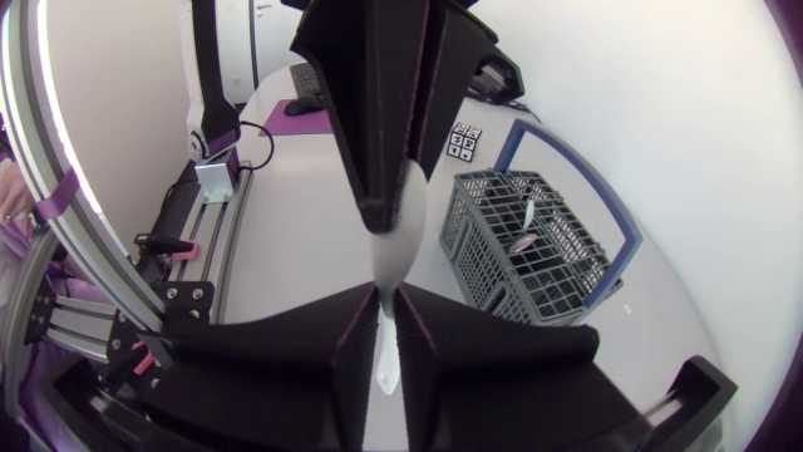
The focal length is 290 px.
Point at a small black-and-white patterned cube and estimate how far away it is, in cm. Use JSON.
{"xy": [463, 141], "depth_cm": 59.3}
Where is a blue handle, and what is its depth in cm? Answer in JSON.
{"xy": [579, 161], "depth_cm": 22.7}
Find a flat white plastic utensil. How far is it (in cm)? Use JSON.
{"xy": [395, 245], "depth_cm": 8.6}
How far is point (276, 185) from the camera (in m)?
0.50
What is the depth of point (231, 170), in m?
0.41
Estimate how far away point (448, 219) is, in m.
0.39
